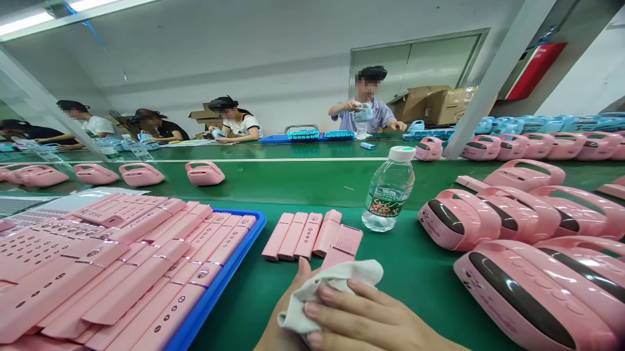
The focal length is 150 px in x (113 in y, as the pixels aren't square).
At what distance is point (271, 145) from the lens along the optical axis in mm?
1252

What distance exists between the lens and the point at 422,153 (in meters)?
0.643

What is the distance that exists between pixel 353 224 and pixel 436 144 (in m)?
0.574

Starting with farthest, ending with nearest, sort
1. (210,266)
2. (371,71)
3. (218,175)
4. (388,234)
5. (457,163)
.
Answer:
(371,71) → (457,163) → (218,175) → (388,234) → (210,266)

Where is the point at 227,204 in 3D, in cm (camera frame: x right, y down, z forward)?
(-23.3, 11.2, 46.0)

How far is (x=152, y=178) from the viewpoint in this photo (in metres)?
0.619

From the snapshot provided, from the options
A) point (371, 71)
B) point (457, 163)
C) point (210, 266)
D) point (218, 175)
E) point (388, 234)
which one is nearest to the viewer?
point (210, 266)

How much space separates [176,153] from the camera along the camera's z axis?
58.32 inches

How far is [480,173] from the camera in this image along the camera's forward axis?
669 millimetres

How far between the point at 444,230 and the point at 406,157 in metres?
0.185

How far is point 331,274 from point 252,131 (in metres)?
1.490

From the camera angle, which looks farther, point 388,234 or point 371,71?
point 371,71

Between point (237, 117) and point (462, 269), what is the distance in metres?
1.670

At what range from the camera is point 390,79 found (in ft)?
8.480

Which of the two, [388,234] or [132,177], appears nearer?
[388,234]

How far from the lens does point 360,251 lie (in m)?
0.299

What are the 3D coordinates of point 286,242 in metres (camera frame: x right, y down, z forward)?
(-0.034, 0.166, 0.287)

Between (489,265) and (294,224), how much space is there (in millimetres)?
284

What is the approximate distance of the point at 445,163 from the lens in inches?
27.10

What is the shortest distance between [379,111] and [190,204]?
1.513 meters

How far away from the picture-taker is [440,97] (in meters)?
1.986

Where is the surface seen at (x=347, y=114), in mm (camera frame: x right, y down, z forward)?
(356, -679, 1261)

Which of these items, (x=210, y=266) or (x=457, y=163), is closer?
(x=210, y=266)
